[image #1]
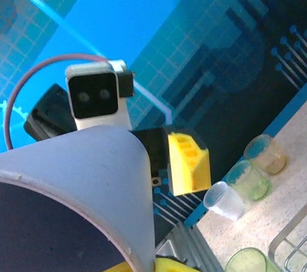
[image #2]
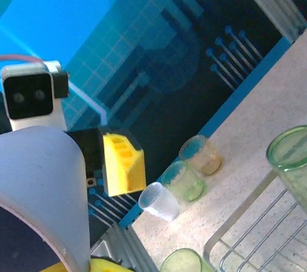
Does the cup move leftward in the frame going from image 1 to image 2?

yes

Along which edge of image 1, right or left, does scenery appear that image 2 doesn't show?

left

